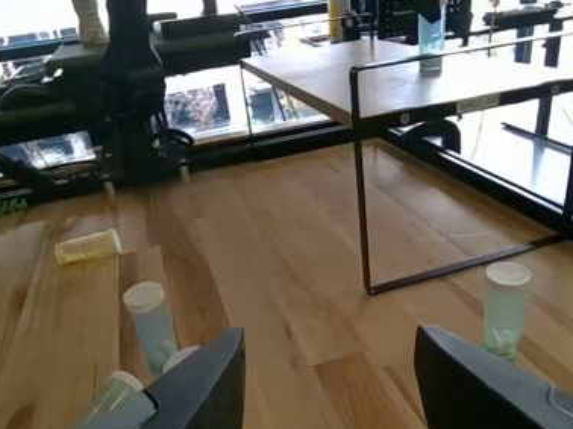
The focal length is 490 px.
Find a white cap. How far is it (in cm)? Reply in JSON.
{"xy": [146, 293], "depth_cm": 33.4}
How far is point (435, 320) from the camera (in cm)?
37.1
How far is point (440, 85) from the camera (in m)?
0.39
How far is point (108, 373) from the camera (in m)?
0.36
